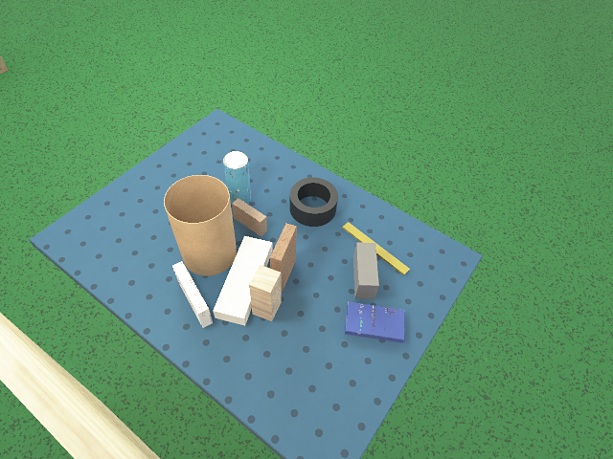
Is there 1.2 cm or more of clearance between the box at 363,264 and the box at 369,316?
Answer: yes
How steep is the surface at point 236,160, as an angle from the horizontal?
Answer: 0 deg
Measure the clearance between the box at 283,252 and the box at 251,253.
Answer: 2.6 cm
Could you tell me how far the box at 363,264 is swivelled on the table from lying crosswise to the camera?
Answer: 88 deg
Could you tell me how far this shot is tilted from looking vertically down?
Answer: 37 deg
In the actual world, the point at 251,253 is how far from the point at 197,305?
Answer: 16.5 cm
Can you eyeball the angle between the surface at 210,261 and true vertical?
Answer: 1 deg
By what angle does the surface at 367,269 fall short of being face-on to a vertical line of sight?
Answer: 0 deg
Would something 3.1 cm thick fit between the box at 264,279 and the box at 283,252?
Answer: no
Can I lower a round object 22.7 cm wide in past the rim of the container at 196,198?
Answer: no
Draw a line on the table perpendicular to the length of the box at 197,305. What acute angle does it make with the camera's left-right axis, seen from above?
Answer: 36 deg
